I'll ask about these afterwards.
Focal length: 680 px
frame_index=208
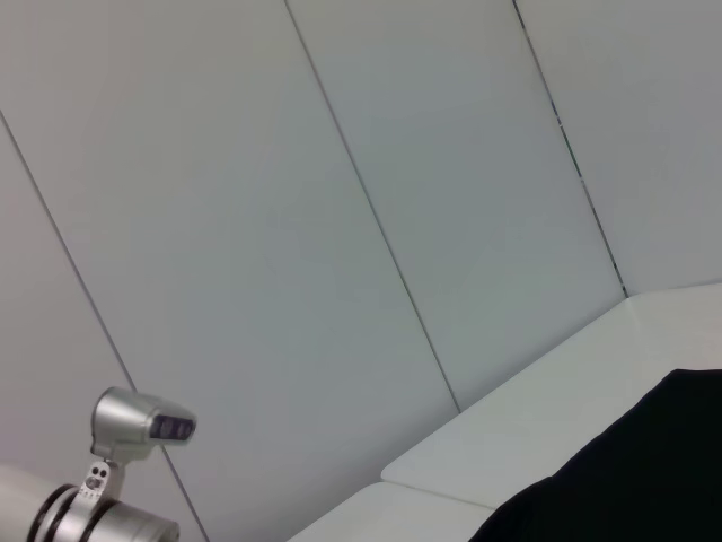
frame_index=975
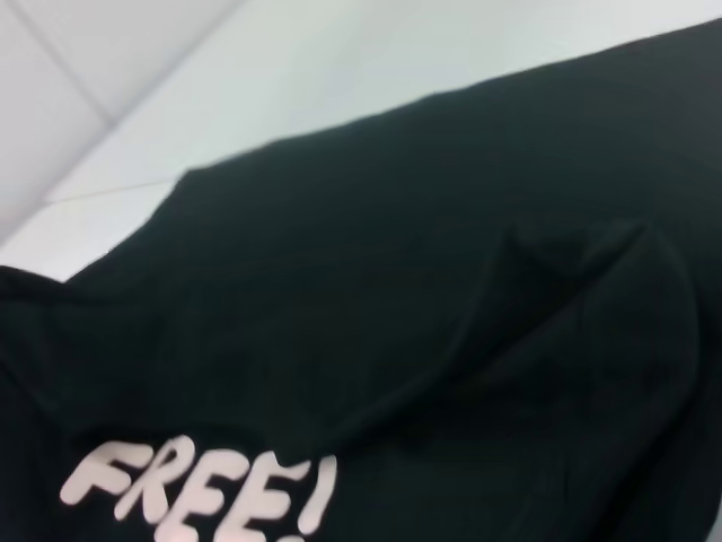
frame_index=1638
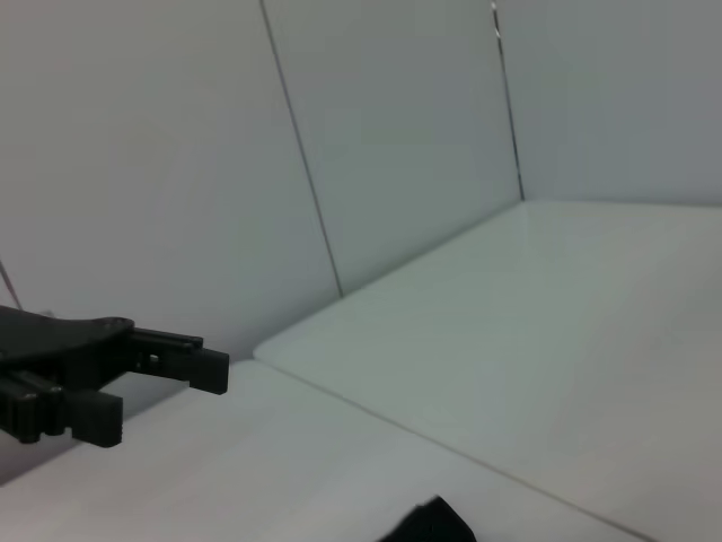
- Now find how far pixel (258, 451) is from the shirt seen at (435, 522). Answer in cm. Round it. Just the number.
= 22
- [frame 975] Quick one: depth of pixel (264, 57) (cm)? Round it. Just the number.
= 89
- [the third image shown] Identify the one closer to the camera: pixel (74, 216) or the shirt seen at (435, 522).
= shirt seen at (435, 522)
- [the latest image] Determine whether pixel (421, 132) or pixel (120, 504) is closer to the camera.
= pixel (120, 504)
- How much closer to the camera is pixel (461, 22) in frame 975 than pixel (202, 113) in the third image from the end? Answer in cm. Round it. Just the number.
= 21
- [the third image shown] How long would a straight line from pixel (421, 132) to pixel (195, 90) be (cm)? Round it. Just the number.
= 35
